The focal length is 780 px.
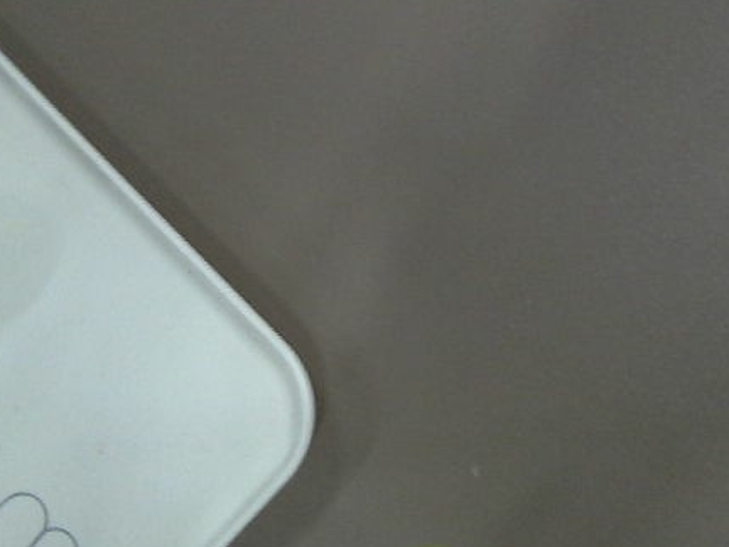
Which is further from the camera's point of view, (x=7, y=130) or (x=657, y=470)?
(x=7, y=130)

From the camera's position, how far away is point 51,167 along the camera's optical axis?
0.323 meters

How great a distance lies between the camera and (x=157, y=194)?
31.1 centimetres

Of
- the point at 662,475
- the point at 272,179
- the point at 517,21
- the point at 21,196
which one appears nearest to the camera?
the point at 662,475

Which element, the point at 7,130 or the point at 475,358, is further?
the point at 7,130

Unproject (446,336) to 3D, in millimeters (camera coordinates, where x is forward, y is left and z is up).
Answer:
(277, -29, -23)

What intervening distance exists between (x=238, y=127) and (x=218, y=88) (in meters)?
0.018

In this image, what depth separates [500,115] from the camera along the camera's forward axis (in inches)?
10.90

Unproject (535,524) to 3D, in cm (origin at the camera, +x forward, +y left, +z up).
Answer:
(26.5, -5.9, -8.7)

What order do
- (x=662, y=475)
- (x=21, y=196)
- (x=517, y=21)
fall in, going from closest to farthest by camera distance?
(x=662, y=475), (x=517, y=21), (x=21, y=196)

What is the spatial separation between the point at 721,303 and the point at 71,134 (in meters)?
0.244

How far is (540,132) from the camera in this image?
0.273 metres

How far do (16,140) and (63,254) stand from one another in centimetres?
5.3

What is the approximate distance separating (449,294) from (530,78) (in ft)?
0.264

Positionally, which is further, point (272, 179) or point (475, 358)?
point (272, 179)

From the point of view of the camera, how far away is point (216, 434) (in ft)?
0.966

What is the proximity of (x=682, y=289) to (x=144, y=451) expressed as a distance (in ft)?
0.678

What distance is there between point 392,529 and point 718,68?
0.193m

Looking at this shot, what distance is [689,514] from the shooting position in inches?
9.94

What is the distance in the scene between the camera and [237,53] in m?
0.306

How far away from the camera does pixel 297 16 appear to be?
0.300m

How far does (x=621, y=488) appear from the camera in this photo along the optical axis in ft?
0.849

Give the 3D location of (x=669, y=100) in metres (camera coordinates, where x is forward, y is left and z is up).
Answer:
(0.262, -0.102, 0.058)
